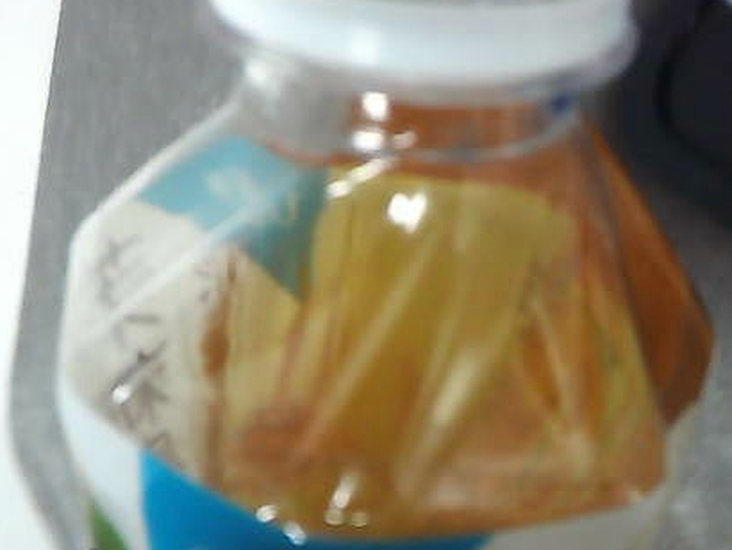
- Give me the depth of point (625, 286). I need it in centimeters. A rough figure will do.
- That's 24 centimeters.
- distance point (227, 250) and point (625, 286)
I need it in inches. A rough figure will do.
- ~5 inches
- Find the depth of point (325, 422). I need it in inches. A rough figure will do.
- 8 inches, roughly.
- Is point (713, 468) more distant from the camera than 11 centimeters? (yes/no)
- yes
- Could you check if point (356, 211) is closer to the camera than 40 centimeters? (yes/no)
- yes
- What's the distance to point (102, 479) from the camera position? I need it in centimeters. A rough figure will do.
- Close to 7 centimeters.
